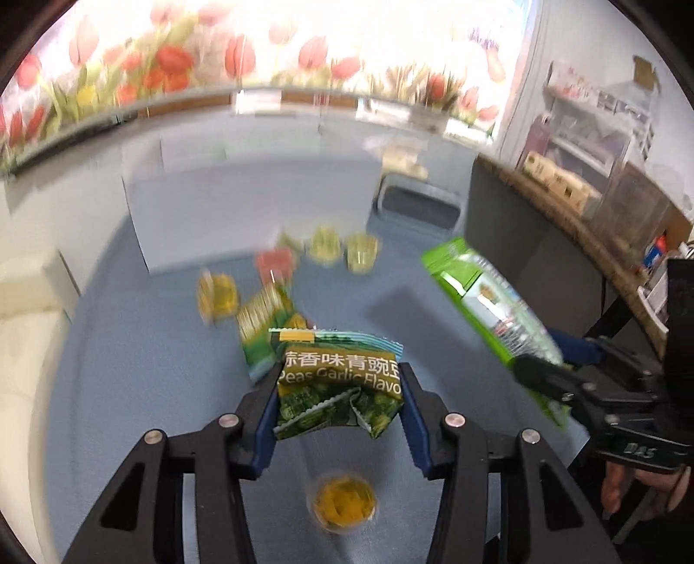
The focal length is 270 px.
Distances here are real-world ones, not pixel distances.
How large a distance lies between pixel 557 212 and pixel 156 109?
0.920m

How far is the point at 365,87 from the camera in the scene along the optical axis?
1.480 ft

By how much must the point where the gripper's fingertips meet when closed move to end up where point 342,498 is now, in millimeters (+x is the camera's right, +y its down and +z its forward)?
(0, 90, 4)

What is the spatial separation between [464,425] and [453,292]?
8.2 centimetres

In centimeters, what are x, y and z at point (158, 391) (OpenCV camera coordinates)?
(-14.9, 7.4, 16.9)

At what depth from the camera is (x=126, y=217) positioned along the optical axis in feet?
1.049

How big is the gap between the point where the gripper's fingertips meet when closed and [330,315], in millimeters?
131

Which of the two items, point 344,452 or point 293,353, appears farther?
point 344,452

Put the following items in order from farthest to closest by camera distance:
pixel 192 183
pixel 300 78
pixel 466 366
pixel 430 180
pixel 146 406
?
pixel 430 180
pixel 300 78
pixel 466 366
pixel 192 183
pixel 146 406

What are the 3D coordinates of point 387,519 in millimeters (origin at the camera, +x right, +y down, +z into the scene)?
(32, 154, 138)

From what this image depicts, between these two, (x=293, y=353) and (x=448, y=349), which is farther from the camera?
(x=448, y=349)

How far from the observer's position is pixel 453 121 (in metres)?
0.582

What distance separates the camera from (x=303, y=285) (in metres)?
0.282

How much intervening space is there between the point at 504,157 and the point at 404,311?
74.7cm

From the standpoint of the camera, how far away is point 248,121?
434mm

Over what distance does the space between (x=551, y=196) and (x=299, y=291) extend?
706 mm

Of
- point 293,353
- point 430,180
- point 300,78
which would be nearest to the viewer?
point 293,353

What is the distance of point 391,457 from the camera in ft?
0.569

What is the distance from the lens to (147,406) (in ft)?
0.517

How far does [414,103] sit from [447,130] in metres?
0.202

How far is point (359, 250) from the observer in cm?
30.3

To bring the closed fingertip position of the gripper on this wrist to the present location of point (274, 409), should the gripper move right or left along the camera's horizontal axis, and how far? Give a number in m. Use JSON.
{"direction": "left", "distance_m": 0.026}

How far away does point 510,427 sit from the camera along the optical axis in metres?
0.200

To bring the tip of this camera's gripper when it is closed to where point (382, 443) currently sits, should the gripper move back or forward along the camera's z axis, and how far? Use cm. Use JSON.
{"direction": "forward", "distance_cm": 5.0}

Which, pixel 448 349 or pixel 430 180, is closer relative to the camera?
pixel 448 349

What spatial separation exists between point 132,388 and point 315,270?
0.227 meters

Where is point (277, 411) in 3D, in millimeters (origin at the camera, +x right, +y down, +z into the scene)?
(-26, 44, 97)
